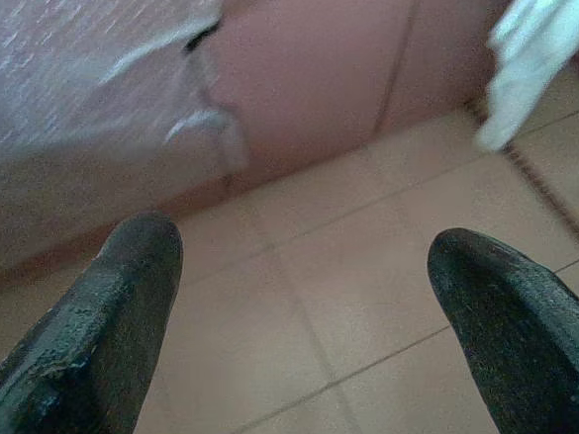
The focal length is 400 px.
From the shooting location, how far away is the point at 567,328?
61mm

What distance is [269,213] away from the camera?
87.7 centimetres

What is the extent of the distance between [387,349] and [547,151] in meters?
0.602

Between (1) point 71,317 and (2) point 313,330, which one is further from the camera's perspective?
(2) point 313,330

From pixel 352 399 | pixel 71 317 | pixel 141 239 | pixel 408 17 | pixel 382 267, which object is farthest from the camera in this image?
pixel 382 267

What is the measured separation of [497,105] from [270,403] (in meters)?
0.734

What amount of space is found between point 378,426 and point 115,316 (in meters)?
0.744

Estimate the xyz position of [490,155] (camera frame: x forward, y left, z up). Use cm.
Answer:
(92.1, -46.3, 14.2)

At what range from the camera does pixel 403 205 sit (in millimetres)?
876

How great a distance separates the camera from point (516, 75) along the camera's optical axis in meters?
0.724

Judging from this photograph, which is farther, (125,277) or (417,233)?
(417,233)

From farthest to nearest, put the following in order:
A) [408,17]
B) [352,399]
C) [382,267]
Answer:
[382,267], [352,399], [408,17]

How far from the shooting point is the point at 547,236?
843 mm

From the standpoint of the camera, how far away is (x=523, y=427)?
0.224 feet

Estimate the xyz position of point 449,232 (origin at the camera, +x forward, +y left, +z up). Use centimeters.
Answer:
(9.8, -3.9, -0.4)

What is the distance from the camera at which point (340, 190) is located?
89.5 cm

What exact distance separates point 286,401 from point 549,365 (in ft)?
2.376

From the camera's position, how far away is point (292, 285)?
80.8 centimetres

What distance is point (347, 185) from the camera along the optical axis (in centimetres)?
89.9

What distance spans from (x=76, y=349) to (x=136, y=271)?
1.9 centimetres

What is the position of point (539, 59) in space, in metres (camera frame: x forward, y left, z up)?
(0.672, -0.420, 0.265)

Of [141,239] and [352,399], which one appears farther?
[352,399]

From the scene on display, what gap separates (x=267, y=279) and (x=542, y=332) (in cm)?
76.4
